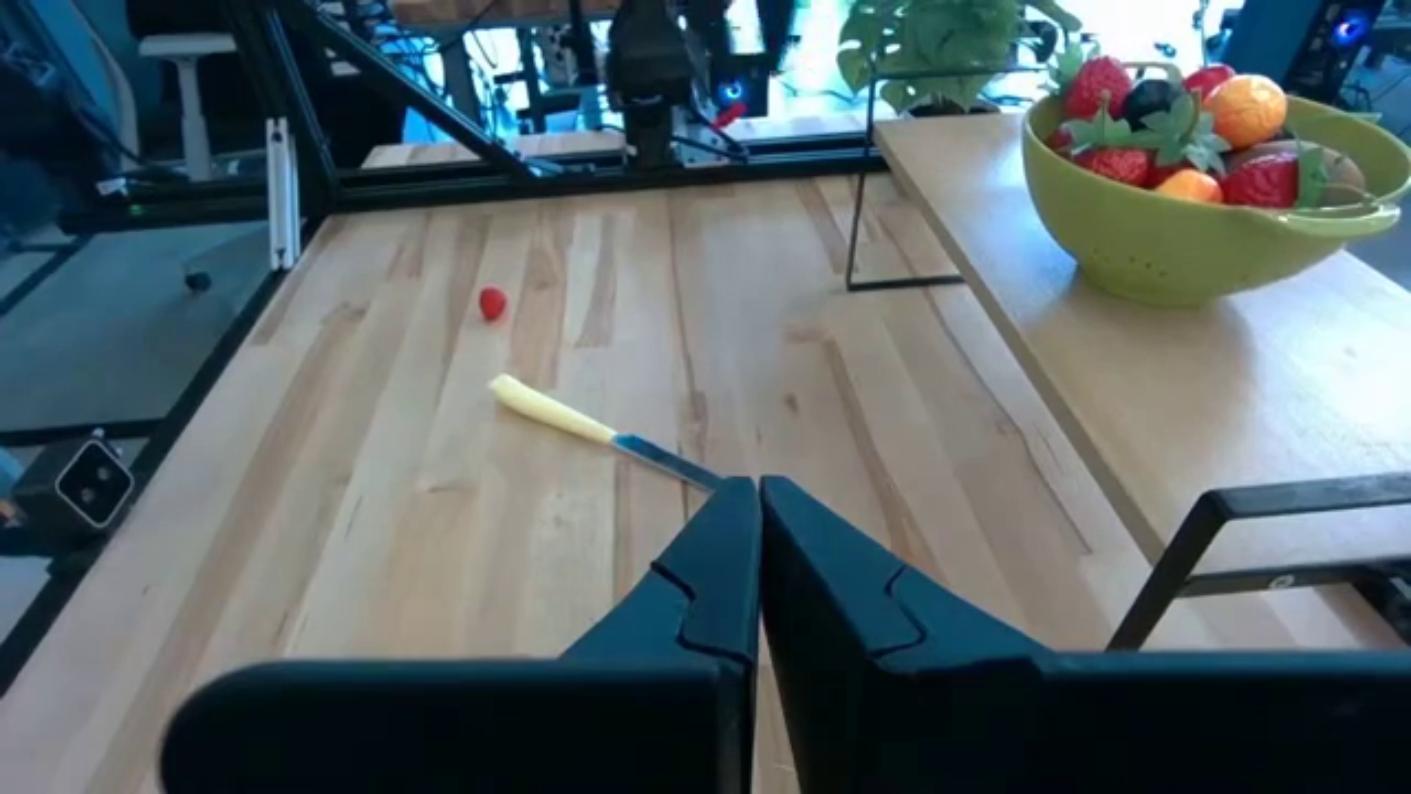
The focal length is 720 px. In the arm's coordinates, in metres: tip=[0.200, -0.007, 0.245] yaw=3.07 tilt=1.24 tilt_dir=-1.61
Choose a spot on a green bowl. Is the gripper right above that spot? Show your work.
Green bowl: pixel (1180, 230)
Going straight down, the gripper lands: below the picture
Error right in the picture ≈ 0.171 m
Error up in the picture ≈ 0.183 m
Picture right, in the arm's axes = (cos(yaw), sin(yaw)) = (cos(3.07), sin(3.07)) = (-0.997, 0.072)
Picture up, in the arm's axes = (-sin(yaw), cos(yaw)) = (-0.072, -0.997)
Move = error right × picture right + error up × picture up = 0.171 × (-0.997, 0.072) + 0.183 × (-0.072, -0.997) = (-0.184, -0.170) m
Target = tip + move = (0.200, -0.007) + (-0.184, -0.170) = (0.016, -0.177) m
Length of the move = √((-0.184)² + (-0.170)²) = 0.251 m
Lined up (within 0.02 m)? 0.251 ≥ 0.02, so no
